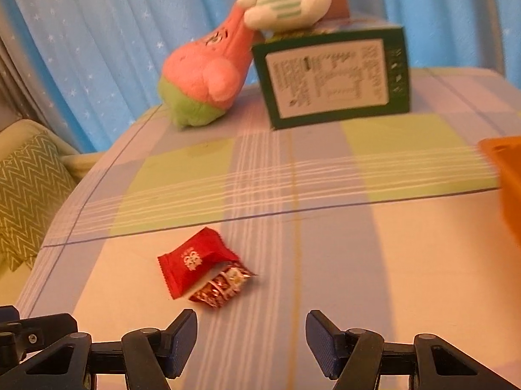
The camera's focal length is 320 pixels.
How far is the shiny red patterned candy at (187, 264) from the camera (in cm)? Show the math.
Actual size: about 6.1 cm
Edges: (164, 279), (223, 242)
Apparent size = sqrt((223 - 164)^2 + (279 - 242)^2) = 70 px
Distance from the camera = focal length * actual size / apparent size = 320 * 6.1 / 70 = 27.9 cm
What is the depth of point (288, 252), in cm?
27.0
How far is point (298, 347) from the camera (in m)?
0.21
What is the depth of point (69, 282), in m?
0.32
